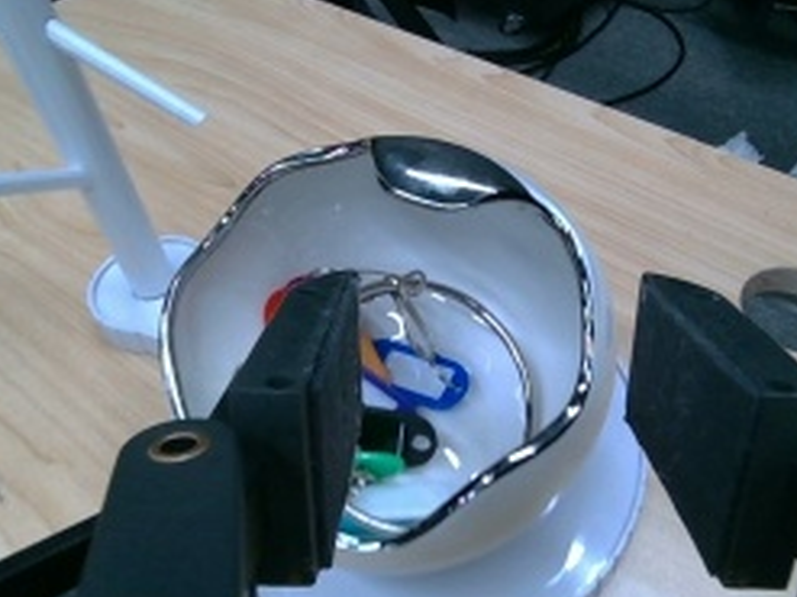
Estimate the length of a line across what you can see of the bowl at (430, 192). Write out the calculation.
True size ≈ 13.3 cm
Edge pixels: (243, 192), (558, 488)
Apparent size = √((558 − 243)² + (488 − 192)²) = 432 px
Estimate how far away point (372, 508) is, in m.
0.229
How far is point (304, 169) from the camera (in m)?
0.224
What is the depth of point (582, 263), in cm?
19.1
